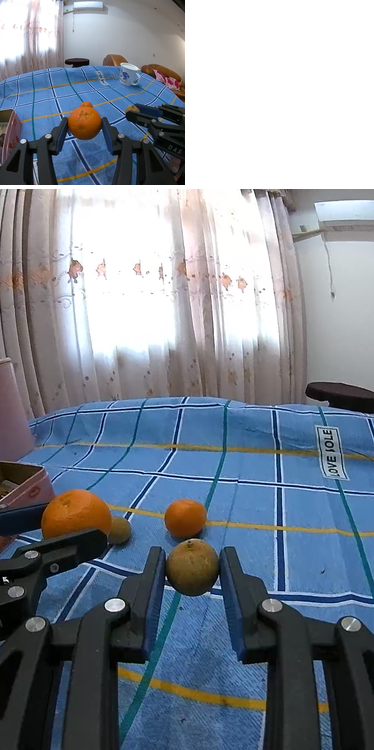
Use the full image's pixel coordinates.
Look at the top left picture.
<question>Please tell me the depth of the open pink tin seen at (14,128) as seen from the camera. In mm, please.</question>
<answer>117 millimeters</answer>
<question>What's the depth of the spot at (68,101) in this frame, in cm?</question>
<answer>26.2 centimeters</answer>
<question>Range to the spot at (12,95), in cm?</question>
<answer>24.3 centimeters</answer>
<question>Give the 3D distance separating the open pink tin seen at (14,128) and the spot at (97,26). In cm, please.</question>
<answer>264.6 centimeters</answer>
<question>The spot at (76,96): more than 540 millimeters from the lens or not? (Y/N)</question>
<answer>N</answer>
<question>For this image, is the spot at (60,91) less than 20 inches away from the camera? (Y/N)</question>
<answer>Y</answer>
